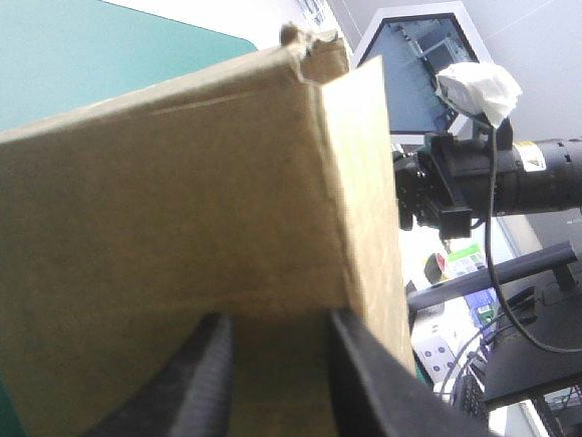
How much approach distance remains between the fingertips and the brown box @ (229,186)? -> 0.5 centimetres
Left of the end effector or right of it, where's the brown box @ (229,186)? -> Left
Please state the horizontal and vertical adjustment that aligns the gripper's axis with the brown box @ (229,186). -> 1.2 centimetres left, 3.9 centimetres up
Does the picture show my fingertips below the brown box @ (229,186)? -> Yes
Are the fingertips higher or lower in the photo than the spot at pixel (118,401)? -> Higher
